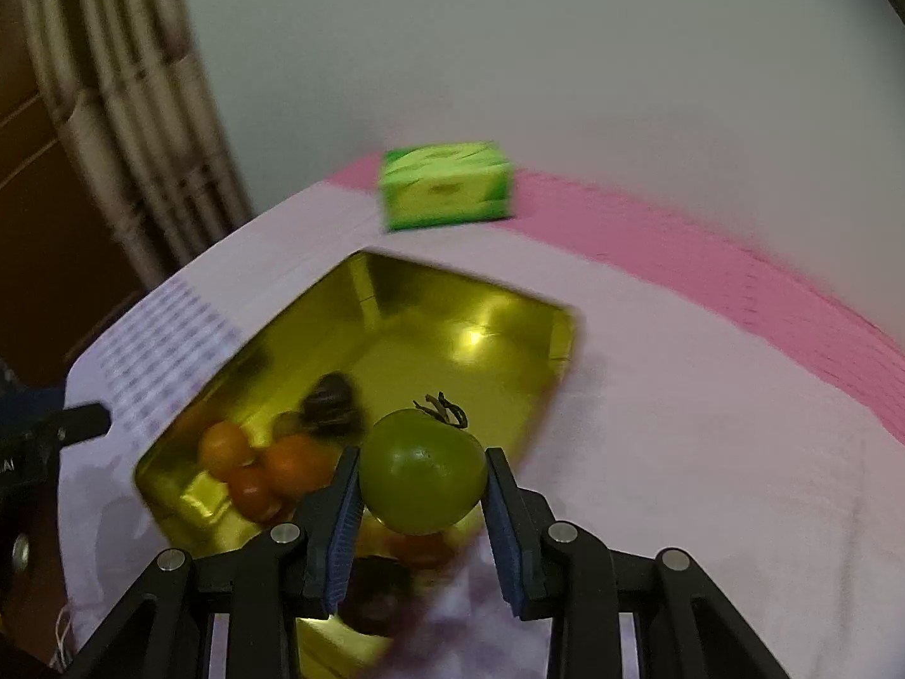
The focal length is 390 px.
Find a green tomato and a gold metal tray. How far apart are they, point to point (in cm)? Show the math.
Green tomato: pixel (423, 478), depth: about 9.6 cm
Gold metal tray: pixel (425, 321), depth: about 29.3 cm
Offset in the image plane: about 5.8 cm
Depth offset = 29.3 - 9.6 = 19.7 cm
Distance = sqrt(offset in the image plane^2 + depth offset^2) = sqrt(5.8^2 + 19.7^2) = 20.5 cm
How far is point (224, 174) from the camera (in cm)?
95.6
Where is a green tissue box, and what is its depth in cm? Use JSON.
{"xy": [447, 188], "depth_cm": 35.6}
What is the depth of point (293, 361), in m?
0.272
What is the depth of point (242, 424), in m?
0.246
